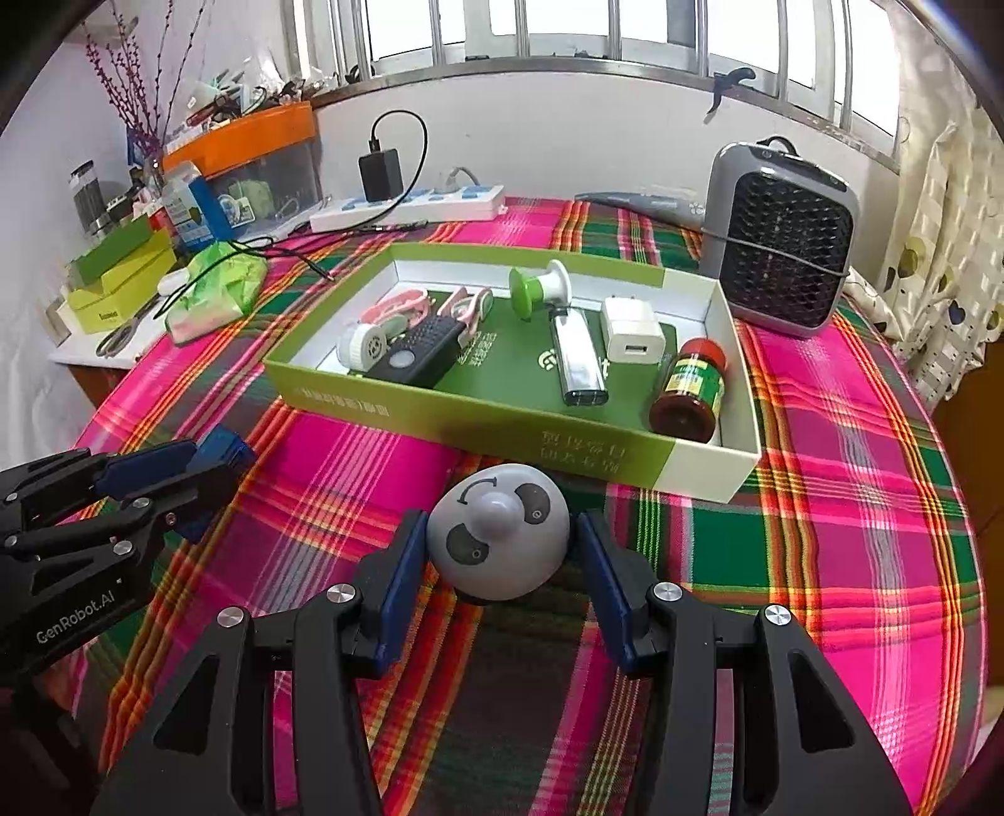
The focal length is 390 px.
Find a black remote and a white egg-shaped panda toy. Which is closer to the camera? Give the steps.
Black remote: pixel (423, 355), depth ≈ 18.5 cm
White egg-shaped panda toy: pixel (496, 533), depth ≈ 10.4 cm
Comparison: 10.4 < 18.5
Answer: white egg-shaped panda toy
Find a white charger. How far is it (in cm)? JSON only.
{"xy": [632, 332], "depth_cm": 19.5}
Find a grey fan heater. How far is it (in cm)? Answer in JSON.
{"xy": [779, 222], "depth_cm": 17.3}
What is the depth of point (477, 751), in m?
0.091
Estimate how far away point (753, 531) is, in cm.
13.5
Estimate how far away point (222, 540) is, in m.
0.145
